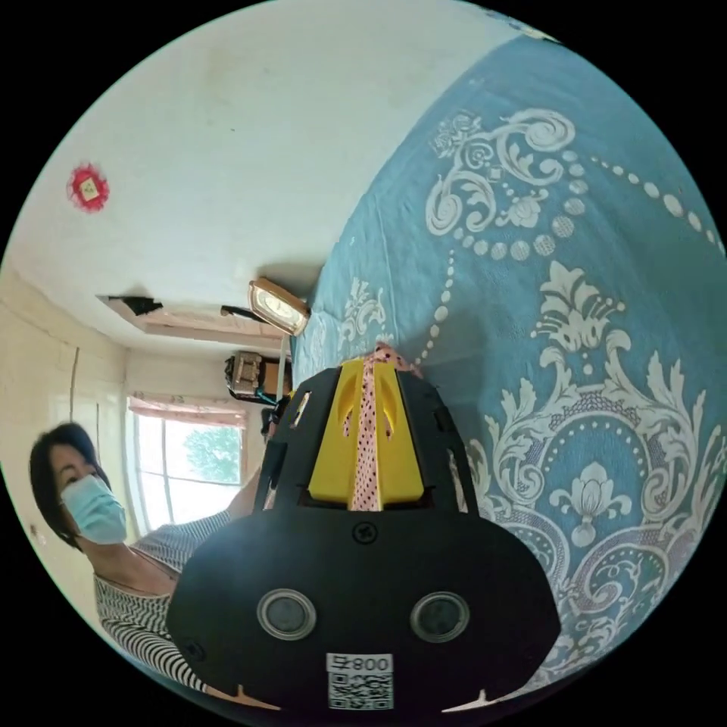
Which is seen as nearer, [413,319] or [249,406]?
[413,319]

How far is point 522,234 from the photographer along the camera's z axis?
0.548ft

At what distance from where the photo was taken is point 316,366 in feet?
3.266

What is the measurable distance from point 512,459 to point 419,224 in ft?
1.336

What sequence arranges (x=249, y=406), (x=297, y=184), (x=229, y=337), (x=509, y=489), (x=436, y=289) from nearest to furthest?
(x=509, y=489)
(x=436, y=289)
(x=297, y=184)
(x=229, y=337)
(x=249, y=406)

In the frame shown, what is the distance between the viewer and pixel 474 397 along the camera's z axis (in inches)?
8.96

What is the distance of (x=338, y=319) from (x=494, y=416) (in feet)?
2.060

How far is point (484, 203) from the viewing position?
208mm

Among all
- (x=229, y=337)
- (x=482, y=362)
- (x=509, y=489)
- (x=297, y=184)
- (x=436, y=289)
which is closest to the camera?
(x=509, y=489)

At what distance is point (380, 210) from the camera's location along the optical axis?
19.19 inches

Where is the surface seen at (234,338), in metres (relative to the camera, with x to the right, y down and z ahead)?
(-1.847, -0.433, 2.624)

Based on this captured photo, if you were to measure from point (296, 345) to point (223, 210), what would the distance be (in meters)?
1.165

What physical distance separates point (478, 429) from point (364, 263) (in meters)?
0.523

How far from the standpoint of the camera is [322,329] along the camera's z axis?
0.948m

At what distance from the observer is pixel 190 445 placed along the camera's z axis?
10.709ft

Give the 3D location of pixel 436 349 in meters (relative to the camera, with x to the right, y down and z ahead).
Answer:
(0.102, -0.030, 0.297)

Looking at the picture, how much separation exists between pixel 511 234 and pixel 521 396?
0.598ft

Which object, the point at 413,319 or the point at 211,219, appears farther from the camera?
the point at 211,219

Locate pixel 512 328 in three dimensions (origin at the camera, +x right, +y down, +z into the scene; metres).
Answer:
(0.153, -0.043, 0.188)

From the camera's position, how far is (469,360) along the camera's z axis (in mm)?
240

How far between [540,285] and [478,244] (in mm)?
108

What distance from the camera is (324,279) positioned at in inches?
39.76

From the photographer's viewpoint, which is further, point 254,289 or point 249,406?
point 249,406
